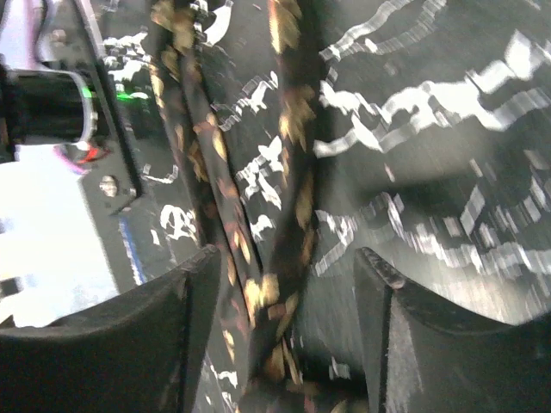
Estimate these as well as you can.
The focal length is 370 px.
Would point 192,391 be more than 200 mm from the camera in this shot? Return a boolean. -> False
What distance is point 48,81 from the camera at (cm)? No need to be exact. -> 32 cm
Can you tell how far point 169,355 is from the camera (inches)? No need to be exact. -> 4 in
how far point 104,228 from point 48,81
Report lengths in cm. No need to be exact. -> 15 cm
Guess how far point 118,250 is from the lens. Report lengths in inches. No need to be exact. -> 15 in
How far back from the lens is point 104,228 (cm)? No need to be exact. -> 40 cm
